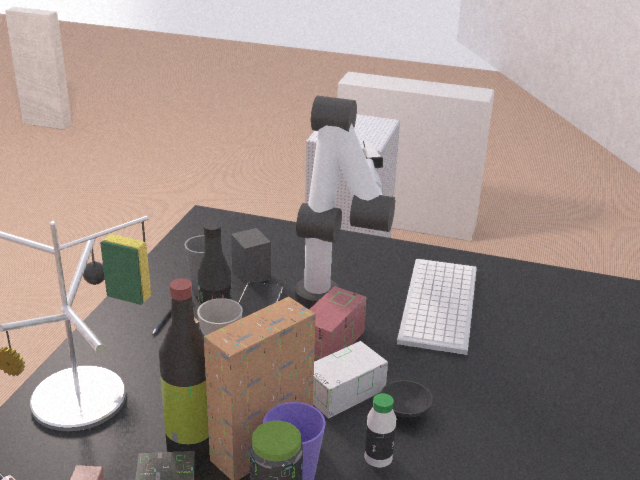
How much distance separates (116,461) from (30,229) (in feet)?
8.069

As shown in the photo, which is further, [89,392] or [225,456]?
[89,392]

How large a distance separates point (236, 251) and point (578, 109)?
3.475m

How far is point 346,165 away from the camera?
60.20 inches

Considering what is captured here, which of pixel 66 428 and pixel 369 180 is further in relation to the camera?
pixel 369 180

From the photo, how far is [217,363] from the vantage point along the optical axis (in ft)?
3.781

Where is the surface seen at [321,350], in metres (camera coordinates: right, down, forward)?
(0.003, 0.196, 1.469)

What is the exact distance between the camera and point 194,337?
3.864ft

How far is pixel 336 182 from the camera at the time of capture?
1552 mm

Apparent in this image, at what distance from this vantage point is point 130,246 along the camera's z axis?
1.261 metres

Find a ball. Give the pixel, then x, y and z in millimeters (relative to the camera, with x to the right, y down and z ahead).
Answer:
[94,273], at (-387, 57, 1423)

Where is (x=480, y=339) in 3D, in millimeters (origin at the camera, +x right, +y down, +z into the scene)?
(303, 188, 1566)

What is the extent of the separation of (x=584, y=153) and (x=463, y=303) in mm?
3026

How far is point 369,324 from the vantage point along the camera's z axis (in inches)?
62.91

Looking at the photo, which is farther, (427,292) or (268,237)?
(268,237)

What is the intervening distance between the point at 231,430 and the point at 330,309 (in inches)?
14.68

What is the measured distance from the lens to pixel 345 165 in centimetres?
153.1

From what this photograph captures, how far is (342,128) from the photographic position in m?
1.526
